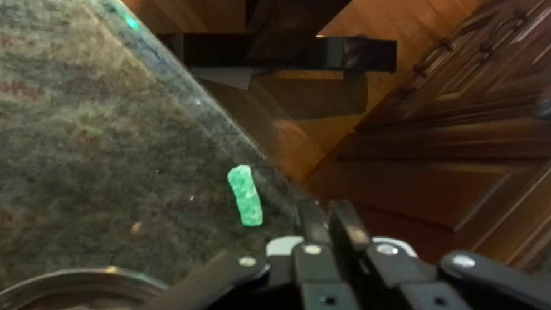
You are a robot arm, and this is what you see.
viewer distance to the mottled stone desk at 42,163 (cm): 22
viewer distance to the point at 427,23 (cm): 120
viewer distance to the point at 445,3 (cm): 121
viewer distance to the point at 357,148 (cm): 94
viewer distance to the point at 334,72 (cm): 118
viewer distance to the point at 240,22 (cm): 110
